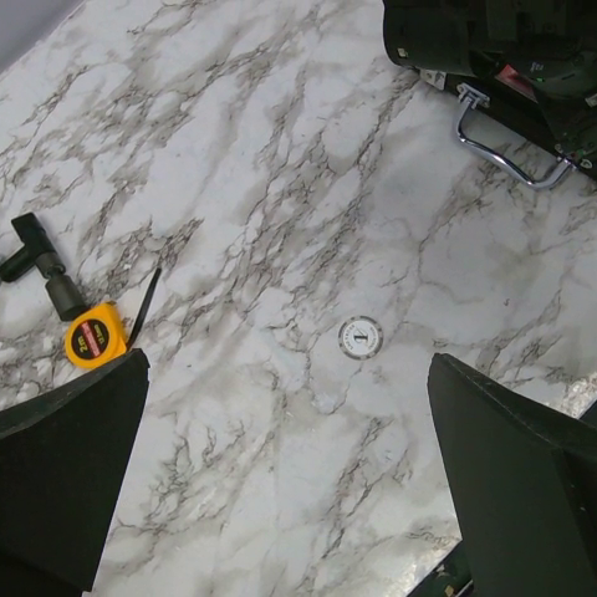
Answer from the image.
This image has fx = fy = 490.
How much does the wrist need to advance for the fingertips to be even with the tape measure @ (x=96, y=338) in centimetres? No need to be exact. about 19 cm
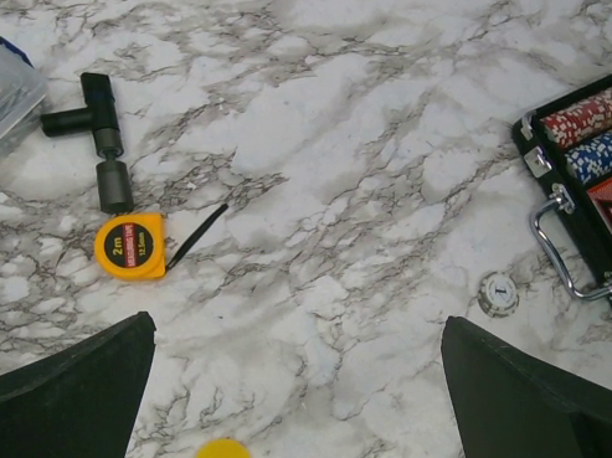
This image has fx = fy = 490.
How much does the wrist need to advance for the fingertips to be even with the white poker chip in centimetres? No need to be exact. about 21 cm
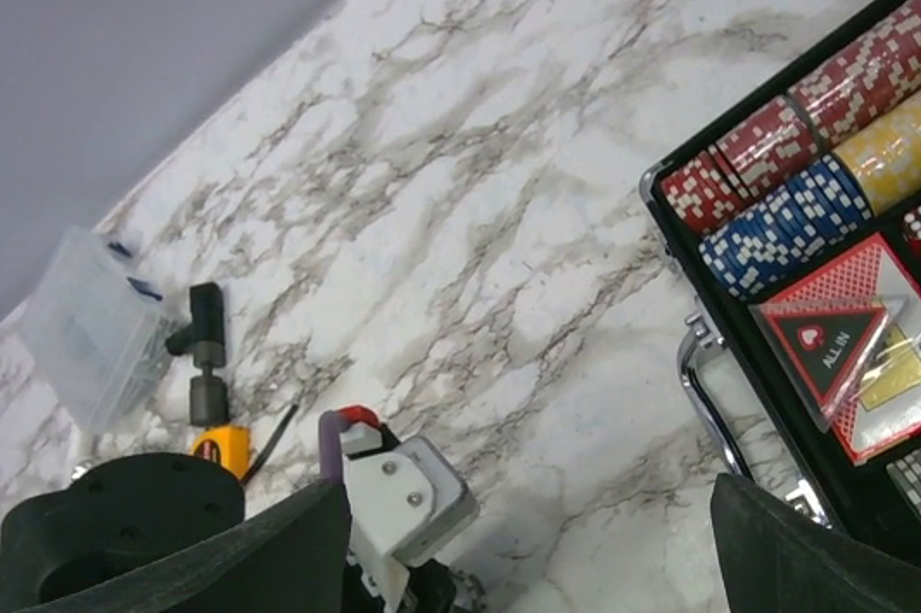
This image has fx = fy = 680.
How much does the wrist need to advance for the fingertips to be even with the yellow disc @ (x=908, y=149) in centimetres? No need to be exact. about 20 cm
